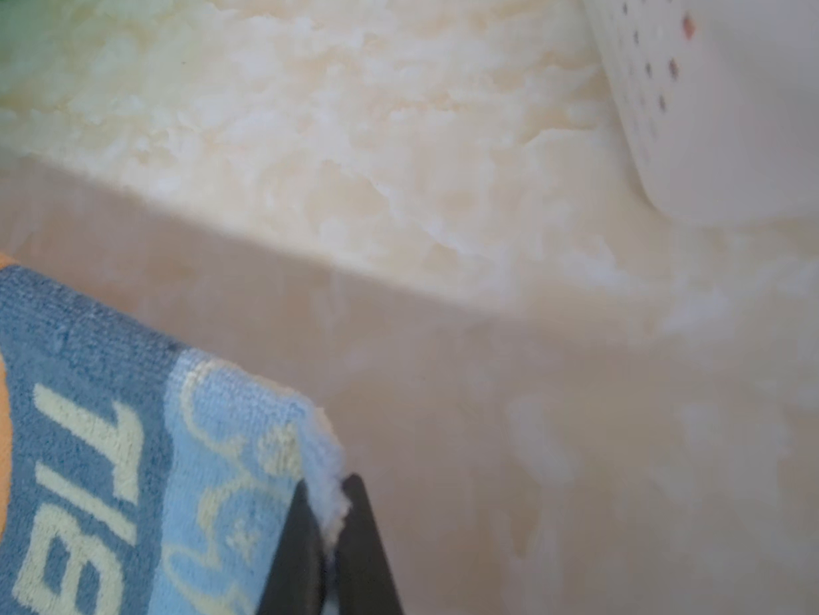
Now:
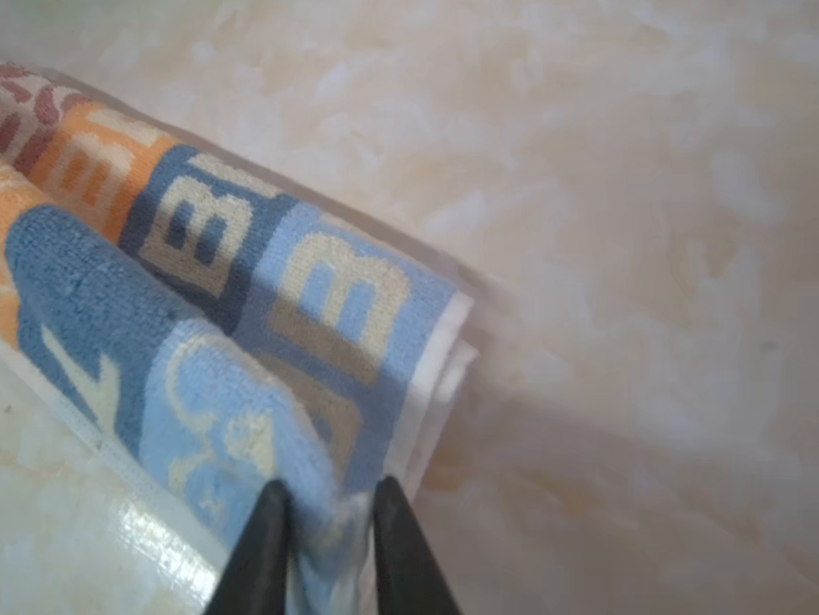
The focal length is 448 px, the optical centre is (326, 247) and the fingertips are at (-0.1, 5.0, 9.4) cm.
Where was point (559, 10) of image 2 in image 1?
[356, 225]
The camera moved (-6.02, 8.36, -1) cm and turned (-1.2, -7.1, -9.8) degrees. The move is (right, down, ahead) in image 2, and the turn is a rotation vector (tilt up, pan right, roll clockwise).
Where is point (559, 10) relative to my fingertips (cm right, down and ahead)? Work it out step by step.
In image 1: (356, 225)
Lens distortion: small
Without the rotation = (356, 225) rotated by (1.2, 7.1, 9.8) degrees = (417, 225)
Shift in y = 225 − 10 = 215 px
Pixels from centre = 225 − 247 = -22 px
Depth = (focal length × move down − pixels from centre × move ahead) / shift = (448 × 8.36 − (-22) × (-1)) / 215 = (3745.28 − 22) / 215 = 3723.28 / 215 = 17.3 cm
Right of the camera ≈ 9.0 cm
Down from the camera ≈ -8.6 cm
From the fingertips = (right, down, depth) − fingertips = (9.0, -8.6, 17.3) − (-0.1, 5.0, 9.4) = (9.1, -13.6, 7.9) cm
Between the fingers? no
